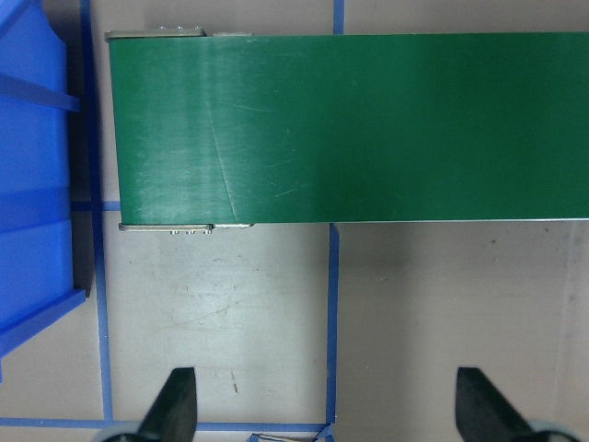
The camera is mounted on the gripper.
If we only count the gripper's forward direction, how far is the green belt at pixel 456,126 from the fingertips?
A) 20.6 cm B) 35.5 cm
A
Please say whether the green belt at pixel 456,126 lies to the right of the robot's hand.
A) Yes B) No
A
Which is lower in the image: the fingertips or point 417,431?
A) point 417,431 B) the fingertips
A
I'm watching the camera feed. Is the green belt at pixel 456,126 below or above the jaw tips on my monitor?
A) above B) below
A
